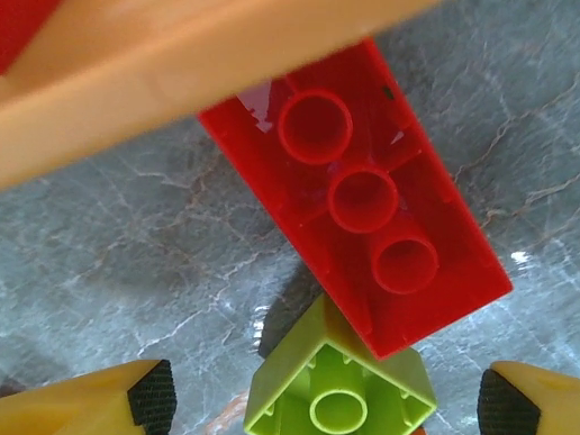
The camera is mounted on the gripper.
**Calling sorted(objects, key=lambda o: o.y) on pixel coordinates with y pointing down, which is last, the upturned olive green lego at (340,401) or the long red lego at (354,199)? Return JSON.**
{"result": "the upturned olive green lego"}

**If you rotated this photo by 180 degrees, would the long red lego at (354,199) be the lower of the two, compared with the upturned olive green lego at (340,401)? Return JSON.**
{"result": "yes"}

